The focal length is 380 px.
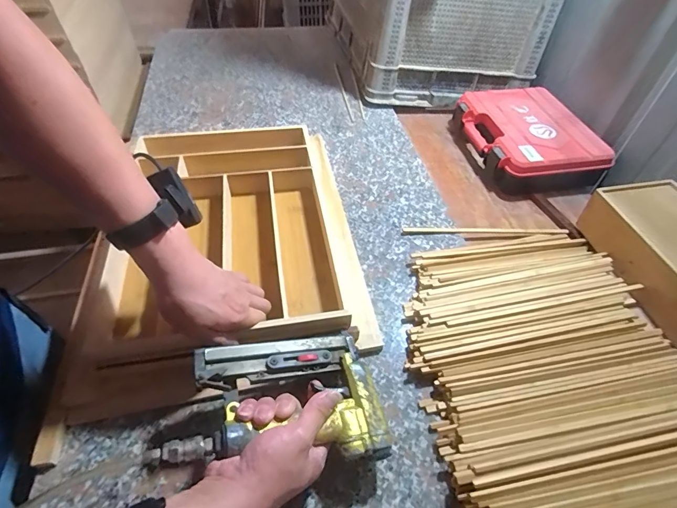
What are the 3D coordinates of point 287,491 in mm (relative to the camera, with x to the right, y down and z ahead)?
(-44, 206, 326)

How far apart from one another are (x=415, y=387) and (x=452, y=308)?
12.6 cm

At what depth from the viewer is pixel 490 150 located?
74.2 cm

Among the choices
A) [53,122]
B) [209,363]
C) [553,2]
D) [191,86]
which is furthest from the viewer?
[191,86]

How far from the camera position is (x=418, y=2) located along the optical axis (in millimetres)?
817

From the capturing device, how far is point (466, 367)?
476 mm

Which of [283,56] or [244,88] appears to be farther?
[283,56]

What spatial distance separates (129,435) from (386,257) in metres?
0.423

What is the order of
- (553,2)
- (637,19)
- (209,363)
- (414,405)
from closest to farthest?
(209,363) < (414,405) < (637,19) < (553,2)

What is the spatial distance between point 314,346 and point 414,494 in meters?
0.190

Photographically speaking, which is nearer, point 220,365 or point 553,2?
point 220,365

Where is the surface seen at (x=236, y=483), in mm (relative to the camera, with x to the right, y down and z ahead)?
(-85, 192, 315)

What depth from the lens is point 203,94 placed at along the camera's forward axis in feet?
3.101

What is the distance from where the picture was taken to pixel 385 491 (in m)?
0.404

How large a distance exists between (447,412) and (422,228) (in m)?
0.319

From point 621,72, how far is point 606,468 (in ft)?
2.546

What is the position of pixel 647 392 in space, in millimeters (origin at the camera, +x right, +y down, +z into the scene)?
(369, 165, 447)

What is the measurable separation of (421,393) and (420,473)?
0.089 meters

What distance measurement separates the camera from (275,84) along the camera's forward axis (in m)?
0.992

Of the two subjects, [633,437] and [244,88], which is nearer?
[633,437]

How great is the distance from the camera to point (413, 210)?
2.285 feet

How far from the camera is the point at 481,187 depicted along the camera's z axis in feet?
2.519

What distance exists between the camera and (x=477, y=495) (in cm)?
37.8
